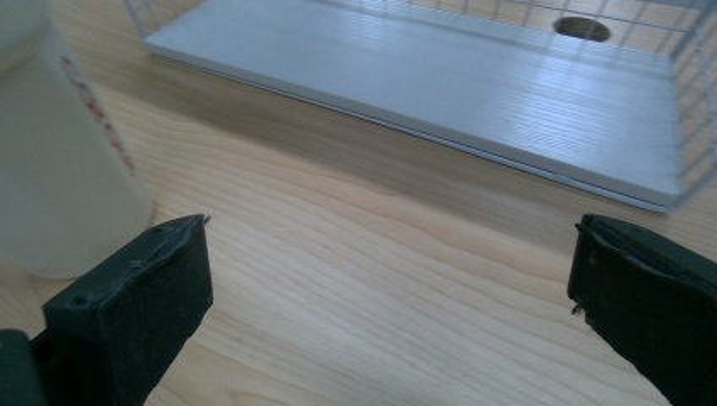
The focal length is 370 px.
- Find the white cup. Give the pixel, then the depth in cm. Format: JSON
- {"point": [60, 142], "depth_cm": 14.0}
